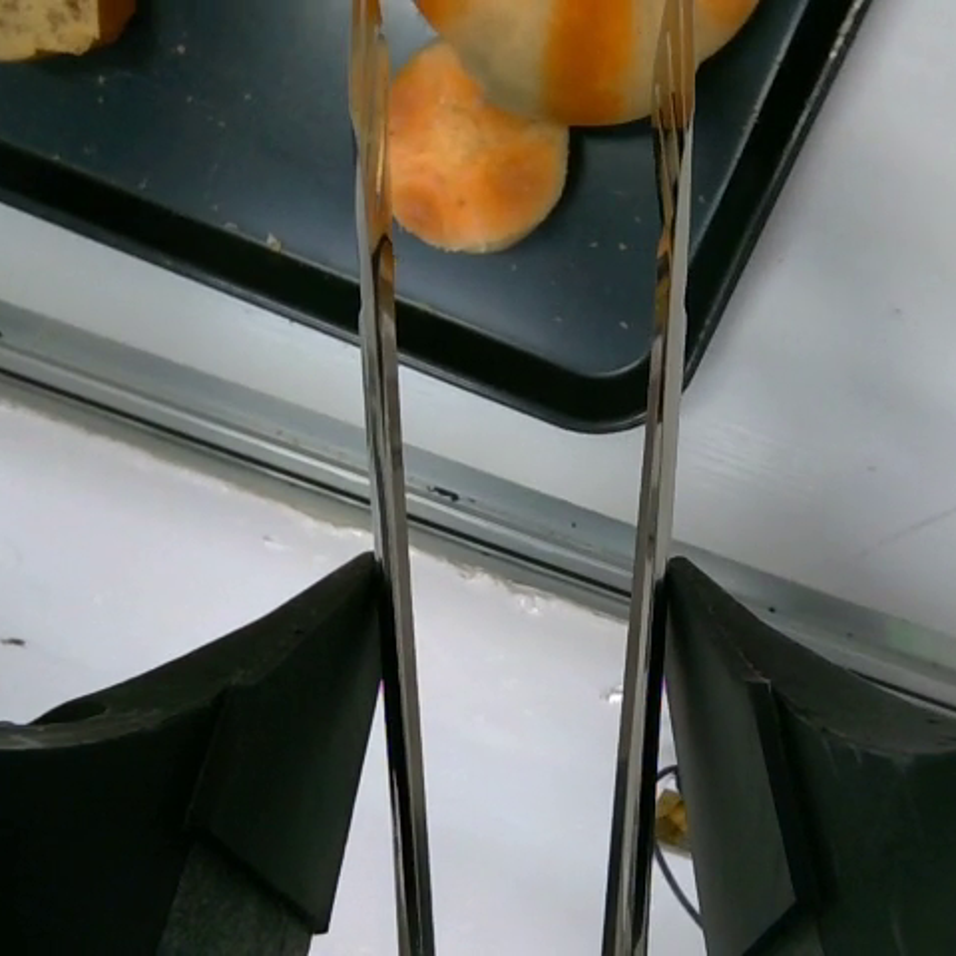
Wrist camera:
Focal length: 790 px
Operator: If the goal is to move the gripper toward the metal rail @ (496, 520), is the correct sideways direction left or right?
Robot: left
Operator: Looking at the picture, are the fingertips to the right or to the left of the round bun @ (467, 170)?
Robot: right
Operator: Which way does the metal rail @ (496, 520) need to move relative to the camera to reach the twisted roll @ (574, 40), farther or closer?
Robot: closer
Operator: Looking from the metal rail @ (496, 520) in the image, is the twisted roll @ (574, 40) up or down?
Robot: up
